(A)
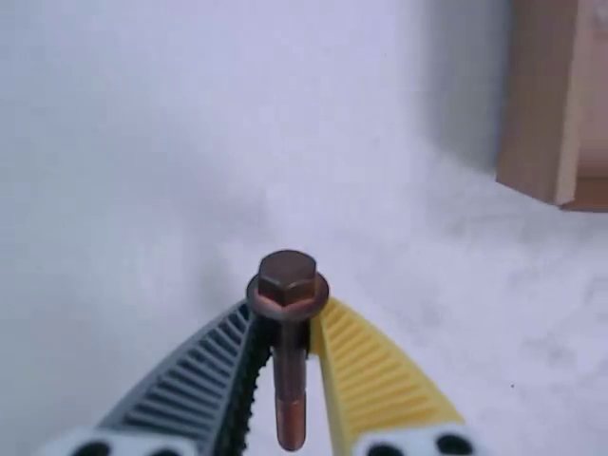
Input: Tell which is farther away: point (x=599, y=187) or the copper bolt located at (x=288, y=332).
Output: point (x=599, y=187)
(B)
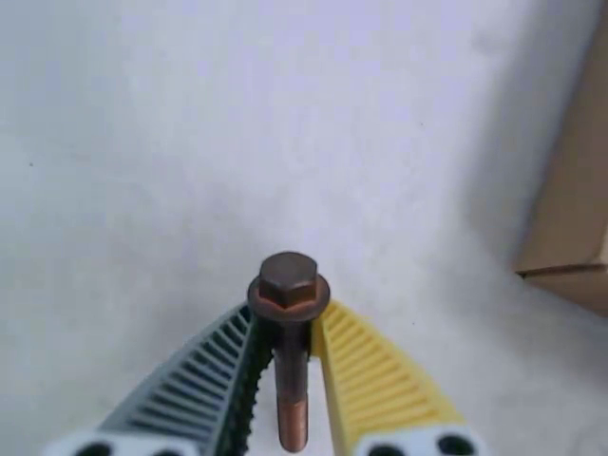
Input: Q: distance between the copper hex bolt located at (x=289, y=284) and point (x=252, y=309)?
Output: 1.4 cm
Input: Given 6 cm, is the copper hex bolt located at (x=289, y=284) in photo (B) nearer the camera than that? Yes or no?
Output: no
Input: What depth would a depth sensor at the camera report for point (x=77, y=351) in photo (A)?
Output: 19.5 cm
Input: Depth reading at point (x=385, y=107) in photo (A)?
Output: 15.5 cm
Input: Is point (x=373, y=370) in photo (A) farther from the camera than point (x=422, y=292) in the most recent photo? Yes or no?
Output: no
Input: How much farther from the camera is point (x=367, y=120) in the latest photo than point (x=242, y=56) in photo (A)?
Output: 2.4 cm
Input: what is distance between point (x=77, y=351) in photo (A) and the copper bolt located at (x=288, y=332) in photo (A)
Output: 13.2 cm
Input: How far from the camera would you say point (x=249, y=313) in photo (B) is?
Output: 11.7 cm
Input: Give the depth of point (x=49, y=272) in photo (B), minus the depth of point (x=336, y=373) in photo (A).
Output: 5.7 cm
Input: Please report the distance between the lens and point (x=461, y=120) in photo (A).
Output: 15.5 cm
